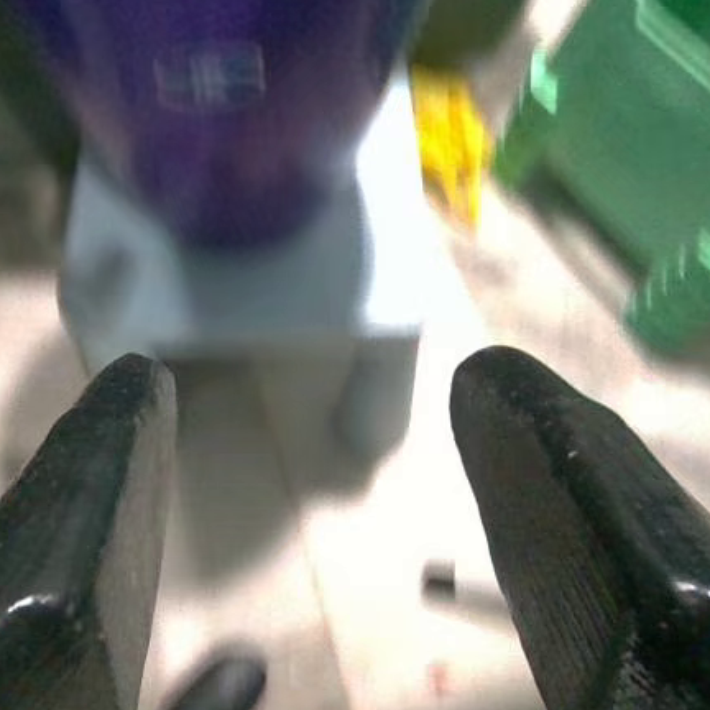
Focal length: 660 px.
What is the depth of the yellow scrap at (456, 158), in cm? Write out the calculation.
Actual span ≈ 21.1 cm
Endpoints: (446, 74), (465, 229)
Apparent span = √((465 − 446)² + (229 − 74)²) = 156 px
Depth = focal length × actual span / apparent span = 660 × 21.1 / 156 = 89.3 cm
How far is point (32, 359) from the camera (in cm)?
81.8
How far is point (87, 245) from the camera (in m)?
0.52
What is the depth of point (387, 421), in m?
0.64
